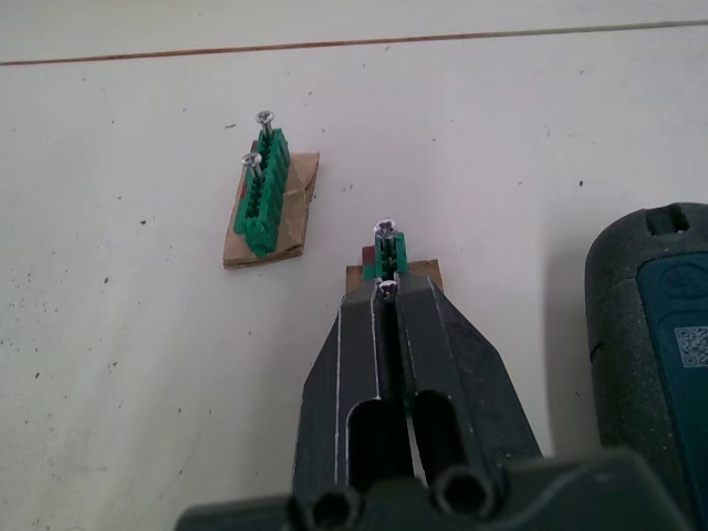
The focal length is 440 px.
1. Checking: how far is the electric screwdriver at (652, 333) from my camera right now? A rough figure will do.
8 centimetres.
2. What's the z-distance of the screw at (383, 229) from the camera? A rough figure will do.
10 centimetres.
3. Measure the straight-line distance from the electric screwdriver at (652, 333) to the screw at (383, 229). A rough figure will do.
6 centimetres.
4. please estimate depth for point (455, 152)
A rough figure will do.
14 centimetres.
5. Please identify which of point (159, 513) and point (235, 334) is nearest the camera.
Point (159, 513).
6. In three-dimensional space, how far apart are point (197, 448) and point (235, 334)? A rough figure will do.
3 centimetres.
